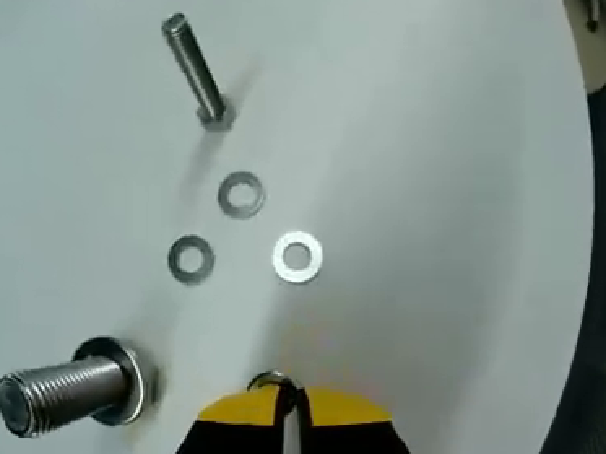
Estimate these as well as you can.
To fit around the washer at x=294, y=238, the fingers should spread 2cm.
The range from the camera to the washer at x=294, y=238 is 13cm.
